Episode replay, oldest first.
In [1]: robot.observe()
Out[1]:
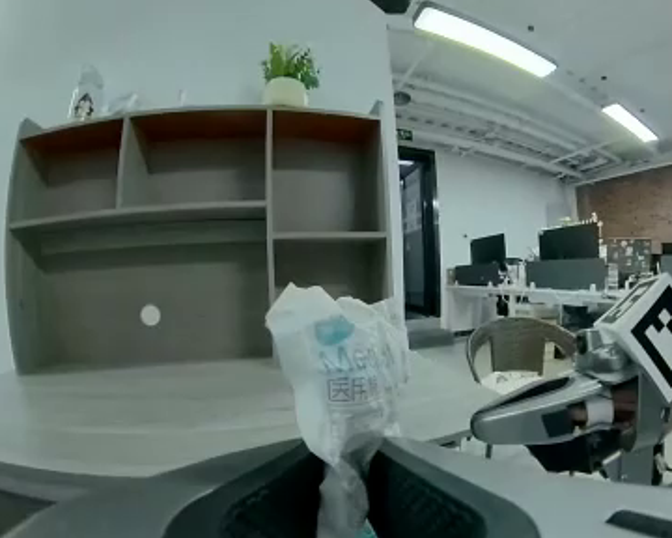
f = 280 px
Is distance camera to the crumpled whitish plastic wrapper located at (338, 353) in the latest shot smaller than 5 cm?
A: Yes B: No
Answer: B
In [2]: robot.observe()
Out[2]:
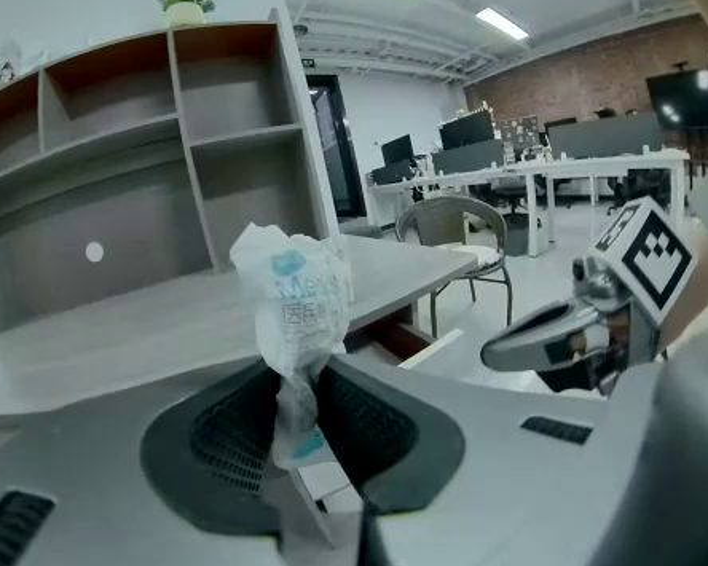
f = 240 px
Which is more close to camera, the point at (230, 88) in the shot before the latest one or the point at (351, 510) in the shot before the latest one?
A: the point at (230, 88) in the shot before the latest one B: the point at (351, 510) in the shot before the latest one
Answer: B
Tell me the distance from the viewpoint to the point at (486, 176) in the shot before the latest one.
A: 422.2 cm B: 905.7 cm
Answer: A
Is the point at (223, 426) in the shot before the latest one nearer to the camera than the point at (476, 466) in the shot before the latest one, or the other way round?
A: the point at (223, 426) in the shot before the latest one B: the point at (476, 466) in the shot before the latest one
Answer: B
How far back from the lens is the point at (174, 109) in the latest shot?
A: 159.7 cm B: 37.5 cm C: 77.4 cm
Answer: B
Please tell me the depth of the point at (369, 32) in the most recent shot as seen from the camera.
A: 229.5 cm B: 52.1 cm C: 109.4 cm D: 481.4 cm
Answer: A
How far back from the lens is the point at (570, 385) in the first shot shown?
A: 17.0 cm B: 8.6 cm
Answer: A
